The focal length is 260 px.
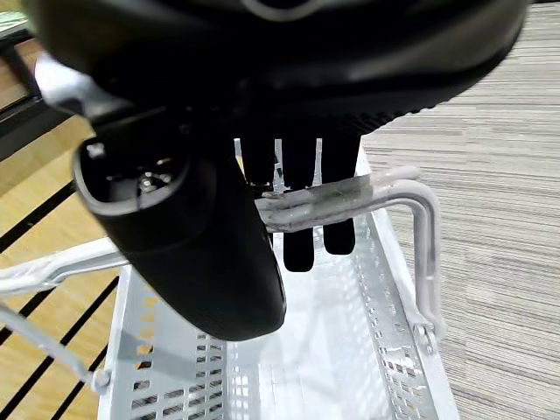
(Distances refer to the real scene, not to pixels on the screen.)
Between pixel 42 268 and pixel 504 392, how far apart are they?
71.3 cm

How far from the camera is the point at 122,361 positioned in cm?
22.2

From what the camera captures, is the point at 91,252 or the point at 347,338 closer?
the point at 91,252

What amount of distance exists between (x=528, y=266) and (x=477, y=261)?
0.105 metres

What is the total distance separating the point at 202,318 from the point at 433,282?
113mm

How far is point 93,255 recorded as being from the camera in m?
0.119

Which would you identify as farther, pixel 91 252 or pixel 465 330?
pixel 465 330

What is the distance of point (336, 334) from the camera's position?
389mm

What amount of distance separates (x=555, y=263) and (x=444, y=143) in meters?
0.574

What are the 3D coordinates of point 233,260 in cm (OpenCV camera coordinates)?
(-1.2, 1.1, 6.9)

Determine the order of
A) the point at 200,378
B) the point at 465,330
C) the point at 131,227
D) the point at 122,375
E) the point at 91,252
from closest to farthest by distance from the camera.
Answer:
1. the point at 131,227
2. the point at 91,252
3. the point at 122,375
4. the point at 200,378
5. the point at 465,330

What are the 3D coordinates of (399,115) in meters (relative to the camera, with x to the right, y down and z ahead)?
(0.029, -0.025, 0.063)

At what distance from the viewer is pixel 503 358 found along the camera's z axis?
52.0 cm

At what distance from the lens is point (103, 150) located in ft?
0.203

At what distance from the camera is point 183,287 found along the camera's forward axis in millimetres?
70

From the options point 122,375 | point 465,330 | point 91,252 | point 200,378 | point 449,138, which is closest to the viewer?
point 91,252

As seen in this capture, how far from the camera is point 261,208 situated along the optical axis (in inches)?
3.38

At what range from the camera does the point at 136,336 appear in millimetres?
242

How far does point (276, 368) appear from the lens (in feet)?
1.253

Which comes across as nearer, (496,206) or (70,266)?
(70,266)

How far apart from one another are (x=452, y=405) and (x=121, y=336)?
252mm

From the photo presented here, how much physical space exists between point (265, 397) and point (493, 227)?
0.748m

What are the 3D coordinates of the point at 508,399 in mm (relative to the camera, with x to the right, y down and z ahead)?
(424, 335, 476)
